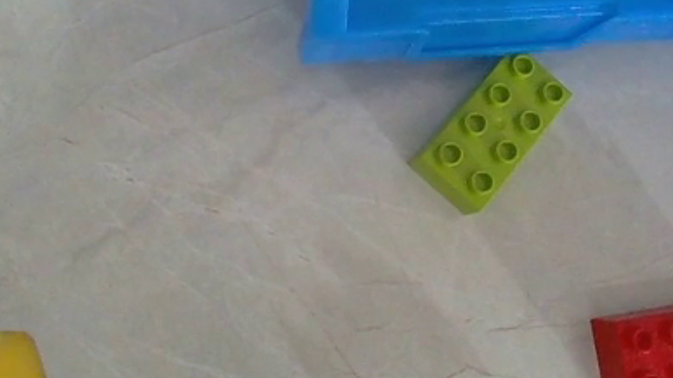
Question: Sliding the red lego at pixel (x=647, y=351) away from the lime green lego at pixel (x=467, y=162)? Push it left or right, as the camera sees it?
Answer: Right.

Question: If this photo were rotated 180 degrees, would the lime green lego at pixel (x=467, y=162) end up left of centre?
Answer: Yes.

Question: From the wrist camera's view, if the gripper slides right, is it moving away from or toward the red lego at pixel (x=647, y=351)?
Answer: Toward.

Question: If the screen darkens row by row starting at the top, which of the red lego at pixel (x=647, y=351) or the lime green lego at pixel (x=467, y=162) goes dark first?
Answer: The lime green lego.

